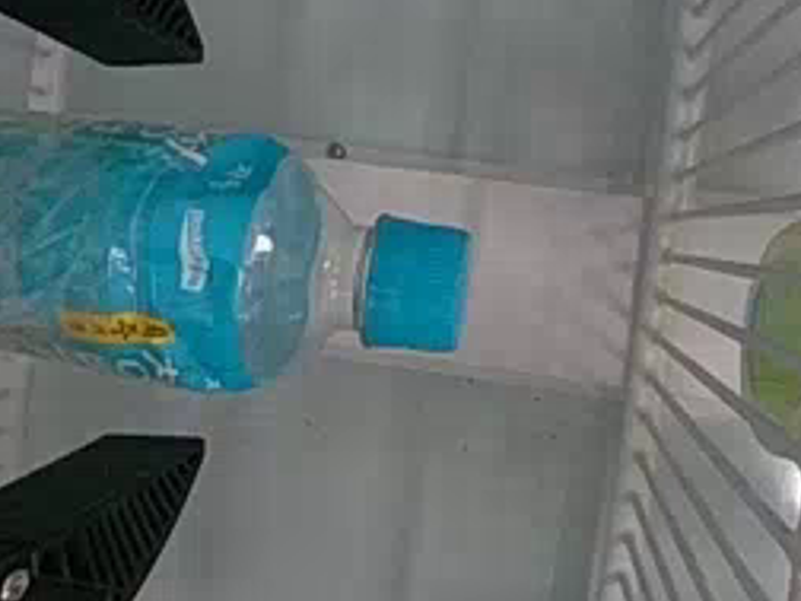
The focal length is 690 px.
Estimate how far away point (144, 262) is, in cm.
14.1
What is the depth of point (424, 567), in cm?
32.1
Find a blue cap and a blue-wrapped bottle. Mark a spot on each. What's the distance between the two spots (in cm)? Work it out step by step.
Blue cap: pixel (414, 294), depth ≈ 15.4 cm
Blue-wrapped bottle: pixel (131, 249), depth ≈ 14.3 cm
Gap in the image plane ≈ 5.9 cm
Depth gap = 15.4 − 14.3 = 1.1 cm
Distance = √(gap in the image plane² + depth gap²) = √(5.9² + 1.1²) = 6.0 cm
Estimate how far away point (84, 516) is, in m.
0.128
